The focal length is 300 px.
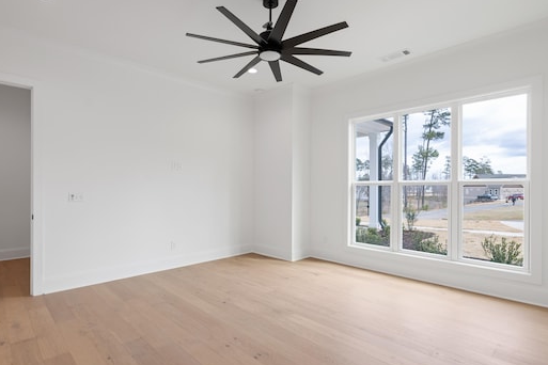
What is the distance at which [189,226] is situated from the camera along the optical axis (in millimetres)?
4899

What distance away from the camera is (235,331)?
2623mm

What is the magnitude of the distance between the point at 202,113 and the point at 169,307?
3.19m

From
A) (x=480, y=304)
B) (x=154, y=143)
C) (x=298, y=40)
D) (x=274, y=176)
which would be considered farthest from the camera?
(x=274, y=176)

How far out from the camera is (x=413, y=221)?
4420mm

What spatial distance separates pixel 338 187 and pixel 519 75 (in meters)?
2.66

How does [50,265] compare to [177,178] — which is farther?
[177,178]

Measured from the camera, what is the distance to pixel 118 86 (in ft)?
13.6

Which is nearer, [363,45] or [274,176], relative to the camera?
[363,45]

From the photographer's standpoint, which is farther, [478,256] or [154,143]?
[154,143]

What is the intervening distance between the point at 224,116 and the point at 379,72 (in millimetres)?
2623

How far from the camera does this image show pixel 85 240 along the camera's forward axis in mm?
3822

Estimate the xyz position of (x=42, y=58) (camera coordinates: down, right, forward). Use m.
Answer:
(-1.45, -2.71, 3.58)

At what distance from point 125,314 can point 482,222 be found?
4247mm

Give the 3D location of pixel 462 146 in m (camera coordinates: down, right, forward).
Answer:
(-0.46, 2.43, 4.02)

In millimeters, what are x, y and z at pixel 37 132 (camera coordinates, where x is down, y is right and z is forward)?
(-570, -2738, 3498)

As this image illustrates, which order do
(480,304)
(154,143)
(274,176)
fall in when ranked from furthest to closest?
1. (274,176)
2. (154,143)
3. (480,304)

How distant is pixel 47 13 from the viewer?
10.0 ft

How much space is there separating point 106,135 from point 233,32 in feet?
7.00

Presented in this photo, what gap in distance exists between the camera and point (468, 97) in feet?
12.7

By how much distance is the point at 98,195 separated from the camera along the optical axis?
12.9 ft

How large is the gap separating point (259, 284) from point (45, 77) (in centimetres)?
360

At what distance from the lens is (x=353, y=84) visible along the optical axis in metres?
4.97
